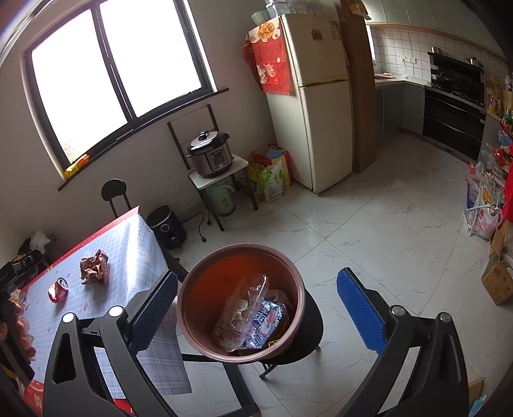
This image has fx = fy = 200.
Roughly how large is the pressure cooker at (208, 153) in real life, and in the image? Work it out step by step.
True size: about 29.2 cm
Opposite edges: (186, 157), (230, 150)
Size in the image = sqrt((230 - 186)^2 + (157 - 150)^2) = 45 px
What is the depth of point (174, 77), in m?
1.208
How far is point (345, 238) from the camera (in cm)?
118.1
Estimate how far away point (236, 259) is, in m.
0.445
